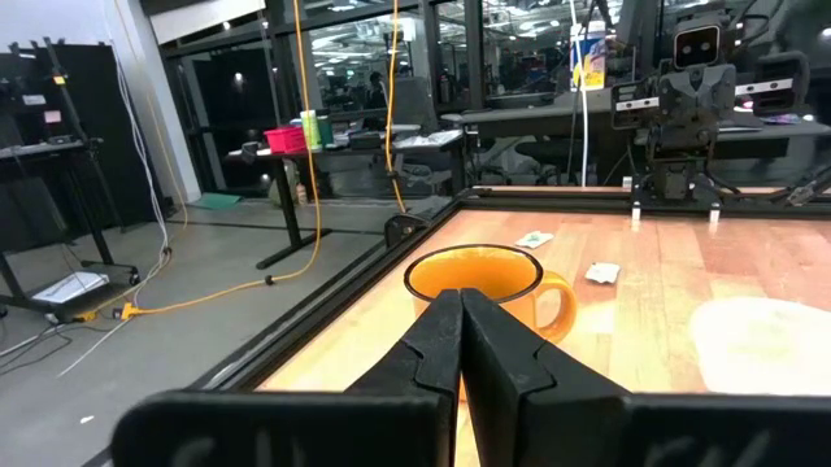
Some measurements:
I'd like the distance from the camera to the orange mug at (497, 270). 0.385 m
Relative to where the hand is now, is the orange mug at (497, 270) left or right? right
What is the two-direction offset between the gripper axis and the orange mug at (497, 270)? right by 0.061 m, down by 0.104 m
